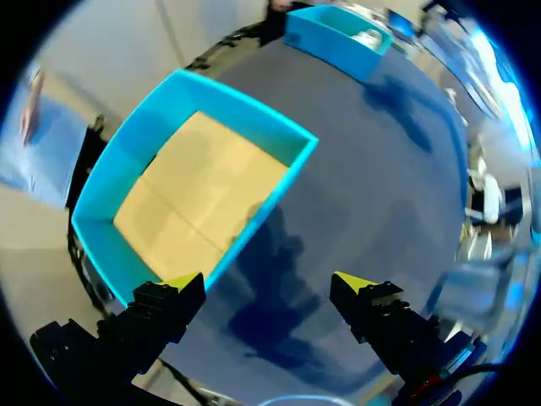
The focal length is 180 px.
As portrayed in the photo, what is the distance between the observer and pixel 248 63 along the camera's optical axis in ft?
1.325

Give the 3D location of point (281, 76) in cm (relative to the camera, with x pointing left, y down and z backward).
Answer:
(-3.6, -36.3, -40.0)

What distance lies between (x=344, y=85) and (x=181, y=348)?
84.3 cm

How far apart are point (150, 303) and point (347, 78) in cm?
64.9

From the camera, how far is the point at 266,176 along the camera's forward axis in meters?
0.354

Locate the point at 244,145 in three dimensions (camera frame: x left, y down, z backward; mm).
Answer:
(51, -129, -360)

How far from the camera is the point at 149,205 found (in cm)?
33.2

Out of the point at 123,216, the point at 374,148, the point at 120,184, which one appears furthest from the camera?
the point at 374,148

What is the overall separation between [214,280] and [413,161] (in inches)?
22.74

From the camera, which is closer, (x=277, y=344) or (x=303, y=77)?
(x=277, y=344)

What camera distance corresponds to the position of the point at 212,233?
0.334m

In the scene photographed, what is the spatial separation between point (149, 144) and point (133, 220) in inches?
6.89

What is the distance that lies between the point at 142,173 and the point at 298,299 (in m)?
0.448

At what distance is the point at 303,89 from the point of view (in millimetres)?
397

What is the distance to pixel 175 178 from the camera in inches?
13.49

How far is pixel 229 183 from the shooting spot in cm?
34.8

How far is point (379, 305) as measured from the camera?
61mm

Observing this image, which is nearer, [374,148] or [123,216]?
[123,216]

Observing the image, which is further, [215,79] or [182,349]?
[215,79]

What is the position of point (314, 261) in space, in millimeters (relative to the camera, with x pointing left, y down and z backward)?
(-91, 110, -341)

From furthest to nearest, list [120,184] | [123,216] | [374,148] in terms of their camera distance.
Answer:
1. [374,148]
2. [123,216]
3. [120,184]

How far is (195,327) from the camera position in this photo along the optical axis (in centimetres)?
30.7

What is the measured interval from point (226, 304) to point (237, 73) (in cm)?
58.3
